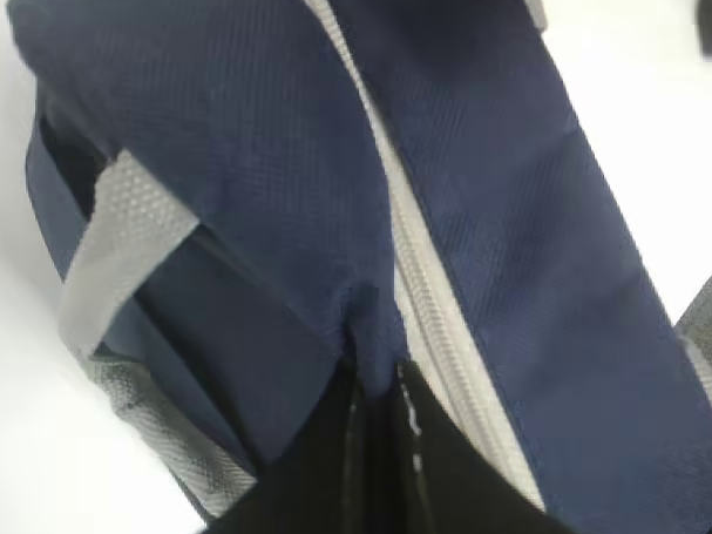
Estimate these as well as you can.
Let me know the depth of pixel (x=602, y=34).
approx. 40.1 cm

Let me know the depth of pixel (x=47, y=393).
approx. 30.5 cm

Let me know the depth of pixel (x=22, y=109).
approx. 30.3 cm

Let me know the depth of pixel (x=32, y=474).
approx. 30.2 cm

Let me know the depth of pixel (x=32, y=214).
approx. 30.4 cm

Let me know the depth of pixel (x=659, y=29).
approx. 41.6 cm

